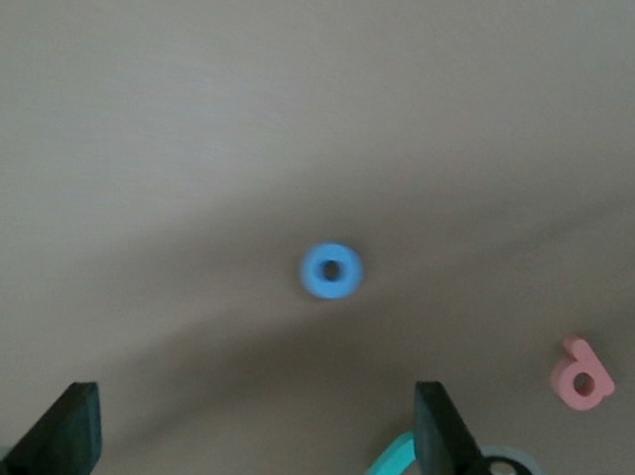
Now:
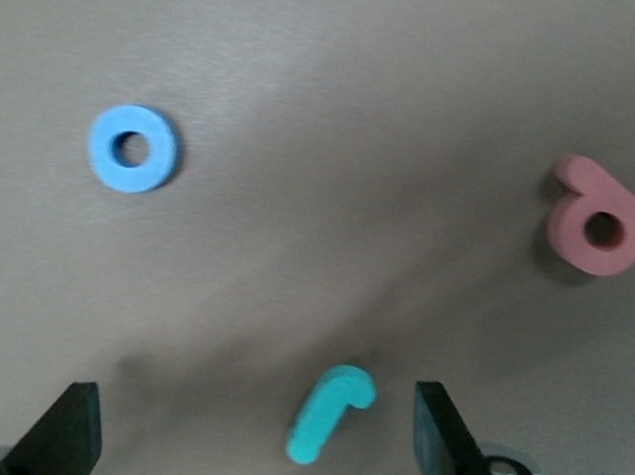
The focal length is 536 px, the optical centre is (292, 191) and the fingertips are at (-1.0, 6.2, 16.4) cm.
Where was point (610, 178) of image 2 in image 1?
[593, 354]
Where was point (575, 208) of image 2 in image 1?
[571, 367]
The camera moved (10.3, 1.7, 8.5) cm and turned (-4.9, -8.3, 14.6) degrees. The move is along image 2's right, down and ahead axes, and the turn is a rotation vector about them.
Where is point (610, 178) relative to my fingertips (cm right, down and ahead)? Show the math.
Match in image 1: (593, 354)
Lens distortion: small
Without the rotation = (593, 354) rotated by (4.9, 8.3, -14.6) degrees = (728, 222)
Parallax in x = 728 − 610 = 118 px
Pixels from centre = 728 − 292 = 436 px
Depth = (focal length × move right − pixels from centre × move ahead) / parallax = (536 × 10.3 − 436 × 8.5) / 118 = (5520.8 − 3706) / 118 = 1814.8 / 118 = 15.4 cm
Right of the camera = (x − centre x) × depth / focal length = (610 − 292) × 15.4 / 536 = 9.1 cm
Down from the camera = (y − centre y) × depth / focal length = (178 − 191) × 15.4 / 536 = -0.4 cm
Offset = (right, down, depth) − fingertips = (9.1, -0.4, 15.4) − (-1.0, 6.2, 16.4) = (10.1, -6.6, -1.0) cm
Between the fingers? no
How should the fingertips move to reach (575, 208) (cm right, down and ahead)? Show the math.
Match in image 1: (571, 367)
Lens distortion: small
Without the rotation = (571, 367) rotated by (4.9, 8.3, -14.6) degrees = (705, 241)
Parallax in x = 705 − 575 = 130 px
Pixels from centre = 705 − 292 = 413 px
Depth = (focal length × move right − pixels from centre × move ahead) / parallax = (536 × 10.3 − 413 × 8.5) / 130 = (5520.8 − 3510.5) / 130 = 2010.3 / 130 = 15.5 cm
Right of the camera = (x − centre x) × depth / focal length = (575 − 292) × 15.5 / 536 = 8.2 cm
Down from the camera = (y − centre y) × depth / focal length = (208 − 191) × 15.5 / 536 = 0.5 cm
Offset = (right, down, depth) − fingertips = (8.2, 0.5, 15.5) − (-1.0, 6.2, 16.4) = (9.2, -5.7, -0.9) cm
Between the fingers? no
